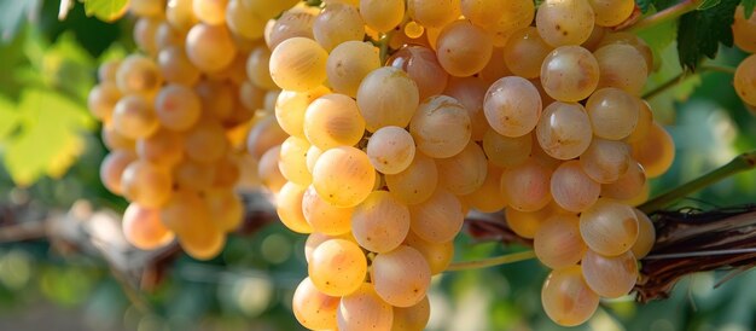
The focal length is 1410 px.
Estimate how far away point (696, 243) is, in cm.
44.9
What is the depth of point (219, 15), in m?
0.521
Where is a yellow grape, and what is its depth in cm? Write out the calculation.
Position in the image: (343, 176)
Edges: (313, 170), (374, 181)
Apparent size = √((374 − 313)² + (181 − 170)²) = 62 px
Actual size ≈ 1.8 cm
Depth = focal length × actual size ÷ apparent size = 1410 × 1.8 ÷ 62 = 40.9 cm
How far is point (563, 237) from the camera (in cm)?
43.0
